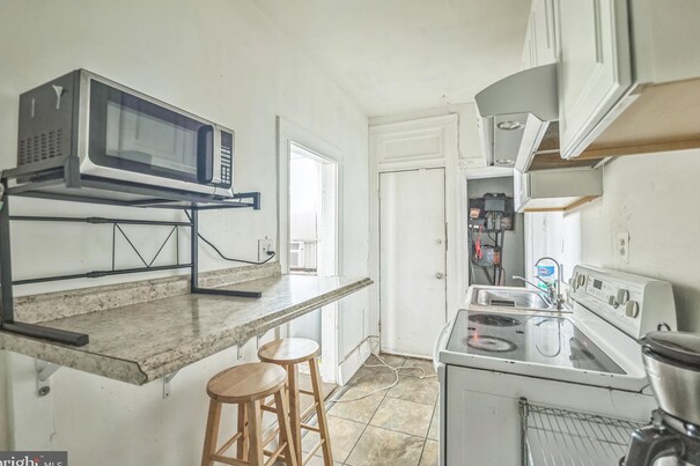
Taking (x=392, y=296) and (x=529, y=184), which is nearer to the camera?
(x=529, y=184)

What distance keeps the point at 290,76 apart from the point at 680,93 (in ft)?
7.05

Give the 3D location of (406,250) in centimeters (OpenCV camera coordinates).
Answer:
(64, 19, 355)

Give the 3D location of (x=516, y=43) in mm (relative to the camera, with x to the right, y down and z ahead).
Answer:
(1189, -1353, 2223)

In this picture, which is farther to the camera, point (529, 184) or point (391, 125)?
point (391, 125)

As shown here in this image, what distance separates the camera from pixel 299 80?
91.8 inches

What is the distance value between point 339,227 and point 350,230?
26 centimetres

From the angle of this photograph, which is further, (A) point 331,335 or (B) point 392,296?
(B) point 392,296

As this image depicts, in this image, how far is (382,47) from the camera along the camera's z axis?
2.31 m

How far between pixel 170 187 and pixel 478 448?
54.1 inches

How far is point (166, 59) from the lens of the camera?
1.37 meters

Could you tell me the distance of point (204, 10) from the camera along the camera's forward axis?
156 centimetres

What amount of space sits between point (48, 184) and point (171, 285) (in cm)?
64

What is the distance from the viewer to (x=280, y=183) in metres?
2.07

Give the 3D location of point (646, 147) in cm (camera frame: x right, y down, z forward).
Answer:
(79, -23, 83)

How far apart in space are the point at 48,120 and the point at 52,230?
389 millimetres

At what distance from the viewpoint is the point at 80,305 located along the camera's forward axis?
1.02m

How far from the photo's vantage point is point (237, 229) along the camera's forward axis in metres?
1.73

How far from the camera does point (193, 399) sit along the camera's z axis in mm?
1447

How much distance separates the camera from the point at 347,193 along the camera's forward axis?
10.2 feet

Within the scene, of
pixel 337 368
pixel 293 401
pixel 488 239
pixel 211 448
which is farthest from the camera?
pixel 488 239

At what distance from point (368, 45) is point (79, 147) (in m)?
2.10

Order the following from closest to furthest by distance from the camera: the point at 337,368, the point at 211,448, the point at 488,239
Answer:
the point at 211,448
the point at 337,368
the point at 488,239
